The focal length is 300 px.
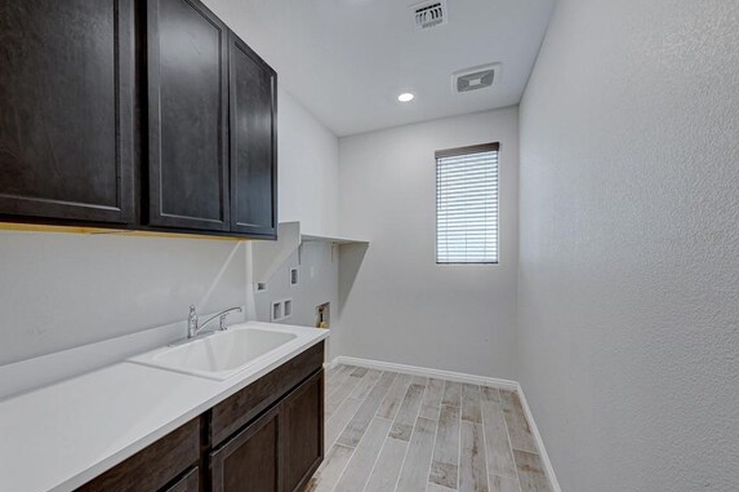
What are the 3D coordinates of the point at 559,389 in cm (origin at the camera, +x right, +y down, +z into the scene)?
(100, 77, 163)

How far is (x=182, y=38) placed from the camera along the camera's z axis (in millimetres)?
1202

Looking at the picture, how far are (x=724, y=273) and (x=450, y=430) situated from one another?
205 cm

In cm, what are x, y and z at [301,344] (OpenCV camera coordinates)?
(-34, 48, 143)

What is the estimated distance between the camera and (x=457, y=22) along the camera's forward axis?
71.6 inches

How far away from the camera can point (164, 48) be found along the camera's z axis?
1.13m

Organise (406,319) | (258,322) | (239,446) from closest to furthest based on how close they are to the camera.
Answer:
(239,446), (258,322), (406,319)

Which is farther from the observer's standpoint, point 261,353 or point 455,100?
point 455,100

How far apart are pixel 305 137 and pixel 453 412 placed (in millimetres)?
2701

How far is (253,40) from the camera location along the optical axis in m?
1.91

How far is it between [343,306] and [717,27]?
3.15 m

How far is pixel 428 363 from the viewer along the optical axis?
311cm

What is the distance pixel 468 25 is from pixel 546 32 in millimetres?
482

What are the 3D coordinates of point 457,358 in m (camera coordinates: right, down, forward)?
(0.86, 1.13, 3.02)

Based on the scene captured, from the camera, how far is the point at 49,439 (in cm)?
68

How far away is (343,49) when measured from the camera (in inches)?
79.1

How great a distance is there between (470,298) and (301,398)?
204cm

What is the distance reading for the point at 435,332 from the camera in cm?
309

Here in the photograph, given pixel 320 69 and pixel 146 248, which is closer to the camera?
pixel 146 248

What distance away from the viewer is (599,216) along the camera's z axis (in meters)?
1.20

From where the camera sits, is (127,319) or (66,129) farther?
(127,319)

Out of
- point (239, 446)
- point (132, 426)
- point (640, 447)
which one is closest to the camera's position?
point (132, 426)

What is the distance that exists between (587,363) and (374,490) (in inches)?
49.8
